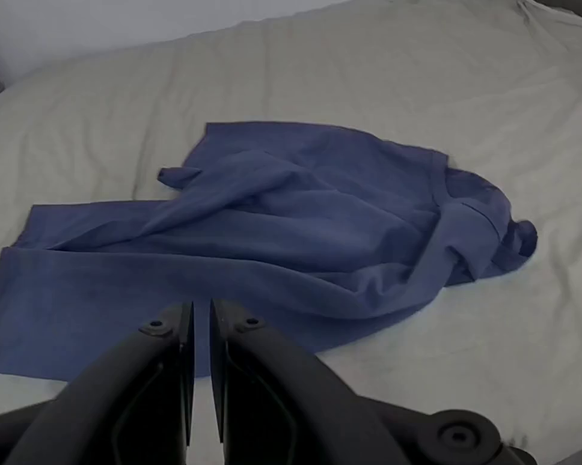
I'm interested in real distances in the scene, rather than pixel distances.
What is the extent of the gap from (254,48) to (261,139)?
426 mm

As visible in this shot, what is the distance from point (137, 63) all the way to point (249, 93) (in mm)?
459

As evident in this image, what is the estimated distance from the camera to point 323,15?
884 mm

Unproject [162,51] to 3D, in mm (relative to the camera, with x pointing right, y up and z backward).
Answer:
(-366, 525, -849)

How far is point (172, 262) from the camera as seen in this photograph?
0.345 m

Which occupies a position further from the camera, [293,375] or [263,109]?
[263,109]

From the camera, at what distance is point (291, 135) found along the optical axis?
1.531 ft

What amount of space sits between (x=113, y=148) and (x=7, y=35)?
3.815ft

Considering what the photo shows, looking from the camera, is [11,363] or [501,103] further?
[501,103]

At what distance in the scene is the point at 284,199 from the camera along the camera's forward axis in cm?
38.8

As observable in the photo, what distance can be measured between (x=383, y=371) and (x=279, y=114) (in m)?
0.408

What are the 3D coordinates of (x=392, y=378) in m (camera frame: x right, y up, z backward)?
(0.088, -0.122, -0.270)

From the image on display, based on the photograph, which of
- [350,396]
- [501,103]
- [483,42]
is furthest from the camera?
[483,42]

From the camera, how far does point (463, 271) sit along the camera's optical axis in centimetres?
29.3

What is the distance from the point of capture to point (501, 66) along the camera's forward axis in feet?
1.795

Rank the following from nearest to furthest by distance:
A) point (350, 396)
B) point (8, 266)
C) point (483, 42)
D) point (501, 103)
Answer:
point (350, 396), point (8, 266), point (501, 103), point (483, 42)

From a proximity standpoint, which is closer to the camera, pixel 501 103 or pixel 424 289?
pixel 424 289

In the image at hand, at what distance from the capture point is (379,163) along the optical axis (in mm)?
417

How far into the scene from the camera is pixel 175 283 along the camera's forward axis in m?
0.333

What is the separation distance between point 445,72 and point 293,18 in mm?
562

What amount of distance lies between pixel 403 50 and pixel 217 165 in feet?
1.637

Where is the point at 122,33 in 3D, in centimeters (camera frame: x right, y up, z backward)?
(-60.9, 73.3, -100.9)

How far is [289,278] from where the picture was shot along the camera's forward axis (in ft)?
0.974
